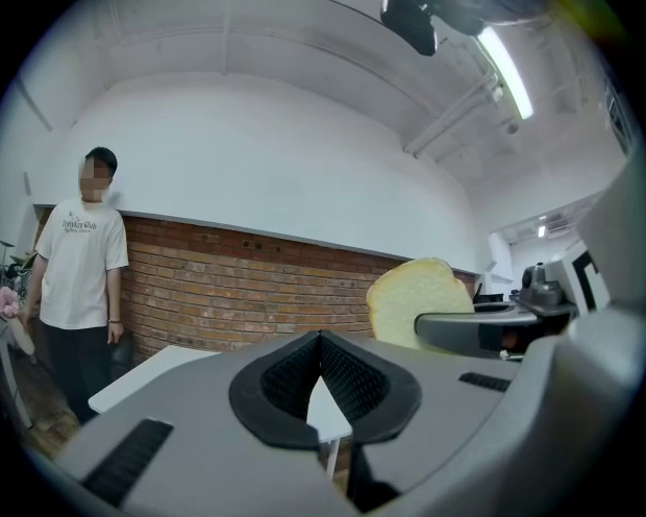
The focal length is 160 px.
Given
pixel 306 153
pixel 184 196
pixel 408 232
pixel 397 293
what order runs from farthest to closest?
1. pixel 408 232
2. pixel 306 153
3. pixel 184 196
4. pixel 397 293

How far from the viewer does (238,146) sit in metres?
0.767

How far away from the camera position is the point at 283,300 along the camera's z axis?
2.866 ft

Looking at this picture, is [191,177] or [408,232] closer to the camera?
[191,177]

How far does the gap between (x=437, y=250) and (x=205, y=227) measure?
1898 millimetres

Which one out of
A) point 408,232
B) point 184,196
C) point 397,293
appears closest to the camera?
point 397,293

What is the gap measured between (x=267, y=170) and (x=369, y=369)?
1007 mm

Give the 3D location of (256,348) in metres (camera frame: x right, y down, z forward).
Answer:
(-0.038, 0.051, 0.078)

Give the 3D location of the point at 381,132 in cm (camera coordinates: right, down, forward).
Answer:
(65.8, -139.6, 141.7)

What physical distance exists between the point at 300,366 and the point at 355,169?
130.0 centimetres

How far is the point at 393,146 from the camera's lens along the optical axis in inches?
56.46

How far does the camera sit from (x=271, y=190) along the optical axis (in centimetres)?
81.2

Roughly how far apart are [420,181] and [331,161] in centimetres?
113.6

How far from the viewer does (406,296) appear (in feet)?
0.489

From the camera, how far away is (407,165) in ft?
4.810

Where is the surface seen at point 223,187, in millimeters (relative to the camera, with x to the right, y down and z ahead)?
(-526, -381, 708)

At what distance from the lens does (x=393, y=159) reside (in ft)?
4.474

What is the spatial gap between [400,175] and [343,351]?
1.711m

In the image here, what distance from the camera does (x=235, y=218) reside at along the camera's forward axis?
28.17 inches

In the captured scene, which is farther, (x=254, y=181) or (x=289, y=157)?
(x=289, y=157)

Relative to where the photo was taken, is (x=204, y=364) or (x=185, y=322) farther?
(x=185, y=322)

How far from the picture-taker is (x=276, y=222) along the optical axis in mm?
795

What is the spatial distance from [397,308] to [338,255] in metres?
0.915
